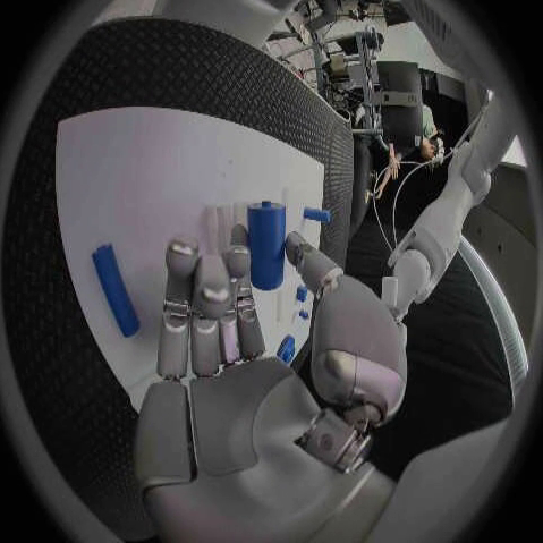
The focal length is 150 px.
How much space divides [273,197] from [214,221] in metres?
0.09

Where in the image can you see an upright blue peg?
(266, 243)

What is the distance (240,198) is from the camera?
0.15 meters

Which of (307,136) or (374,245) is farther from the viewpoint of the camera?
(374,245)

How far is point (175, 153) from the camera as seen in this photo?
0.09 meters

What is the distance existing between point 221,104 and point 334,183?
0.35 metres

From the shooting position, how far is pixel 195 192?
109 millimetres

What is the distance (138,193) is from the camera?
0.07 meters

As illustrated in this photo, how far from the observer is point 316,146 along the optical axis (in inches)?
10.05

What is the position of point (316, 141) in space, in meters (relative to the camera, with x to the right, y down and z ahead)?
(0.091, -0.206, 0.251)

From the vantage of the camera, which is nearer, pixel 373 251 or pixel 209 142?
pixel 209 142

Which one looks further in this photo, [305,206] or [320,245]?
[320,245]

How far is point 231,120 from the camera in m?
0.12

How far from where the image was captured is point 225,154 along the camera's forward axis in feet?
0.40

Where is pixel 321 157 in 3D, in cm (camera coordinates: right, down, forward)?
(10.7, -19.5, 27.8)

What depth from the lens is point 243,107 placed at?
121mm

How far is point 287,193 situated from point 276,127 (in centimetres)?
7.5

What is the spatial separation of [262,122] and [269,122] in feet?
0.04
